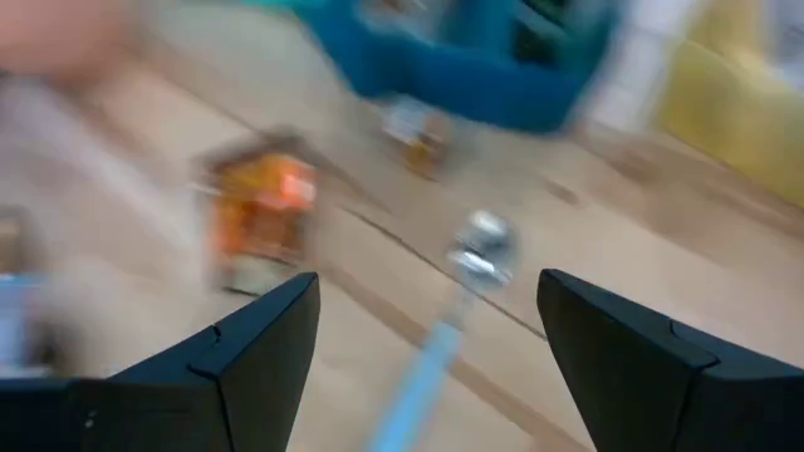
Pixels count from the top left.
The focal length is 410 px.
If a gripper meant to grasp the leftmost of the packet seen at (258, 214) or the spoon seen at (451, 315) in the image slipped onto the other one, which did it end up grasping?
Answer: The spoon.
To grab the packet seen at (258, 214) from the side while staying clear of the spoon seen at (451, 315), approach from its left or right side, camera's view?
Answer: Left.
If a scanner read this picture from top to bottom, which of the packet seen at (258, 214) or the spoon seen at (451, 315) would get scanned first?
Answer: The packet.
